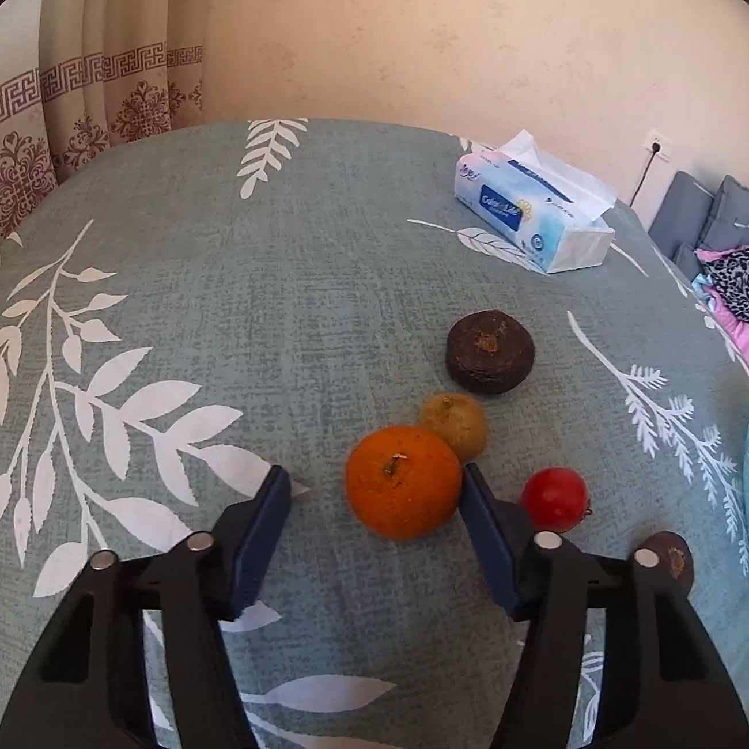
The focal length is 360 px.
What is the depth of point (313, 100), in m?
0.71
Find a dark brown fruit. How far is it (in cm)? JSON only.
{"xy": [491, 352], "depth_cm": 15.2}
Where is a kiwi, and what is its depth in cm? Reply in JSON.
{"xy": [456, 417], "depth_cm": 12.8}
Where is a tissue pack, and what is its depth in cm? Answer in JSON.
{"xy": [516, 199], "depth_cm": 22.8}
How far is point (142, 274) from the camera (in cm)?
17.3
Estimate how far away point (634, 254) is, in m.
0.31
